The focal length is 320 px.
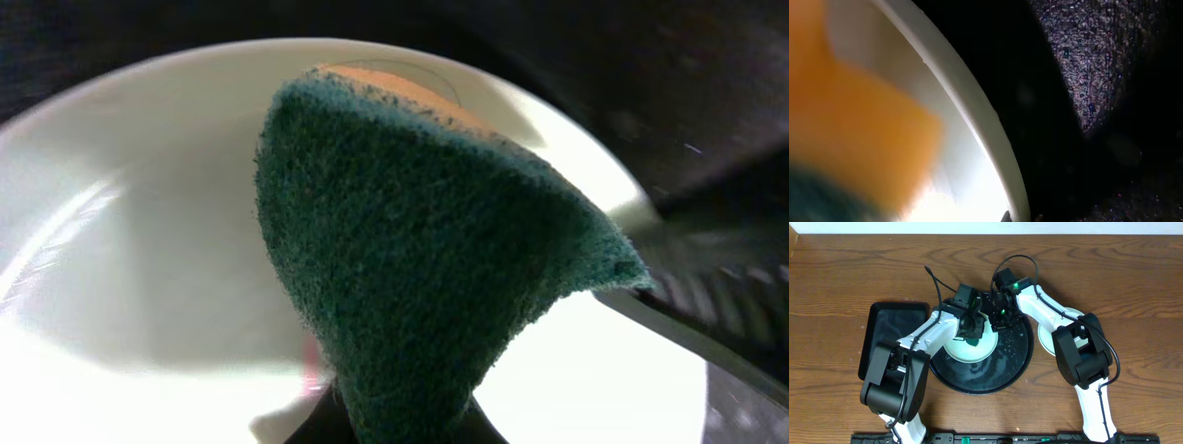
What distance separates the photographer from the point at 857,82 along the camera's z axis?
109mm

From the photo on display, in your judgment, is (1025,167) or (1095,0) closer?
(1095,0)

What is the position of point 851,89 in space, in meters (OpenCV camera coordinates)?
(-0.045, -0.007, 0.112)

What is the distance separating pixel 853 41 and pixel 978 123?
4.9cm

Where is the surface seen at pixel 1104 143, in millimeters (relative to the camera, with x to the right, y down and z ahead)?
(30, 8, 76)

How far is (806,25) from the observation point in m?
0.109

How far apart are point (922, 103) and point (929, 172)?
2.5cm

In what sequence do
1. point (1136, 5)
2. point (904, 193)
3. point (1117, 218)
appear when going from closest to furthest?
point (1136, 5) < point (1117, 218) < point (904, 193)

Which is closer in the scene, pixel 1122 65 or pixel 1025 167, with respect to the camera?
pixel 1122 65

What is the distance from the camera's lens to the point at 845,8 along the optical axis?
99 millimetres

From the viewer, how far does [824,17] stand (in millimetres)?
105

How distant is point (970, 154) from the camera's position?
9.9cm

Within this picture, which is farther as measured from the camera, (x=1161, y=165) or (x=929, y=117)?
(x=929, y=117)

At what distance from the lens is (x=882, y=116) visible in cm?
11.0

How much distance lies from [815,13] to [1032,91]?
0.075m

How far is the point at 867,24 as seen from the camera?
9.8cm

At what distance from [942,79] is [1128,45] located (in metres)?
0.048

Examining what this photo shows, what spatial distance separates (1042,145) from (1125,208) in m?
0.028

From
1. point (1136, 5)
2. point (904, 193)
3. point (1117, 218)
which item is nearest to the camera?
point (1136, 5)

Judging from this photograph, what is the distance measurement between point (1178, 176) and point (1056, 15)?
0.048 meters

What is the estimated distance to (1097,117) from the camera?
0.245 ft

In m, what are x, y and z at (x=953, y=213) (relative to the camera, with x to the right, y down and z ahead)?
(-0.011, 0.036, 0.112)

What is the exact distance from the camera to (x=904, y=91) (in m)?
0.102
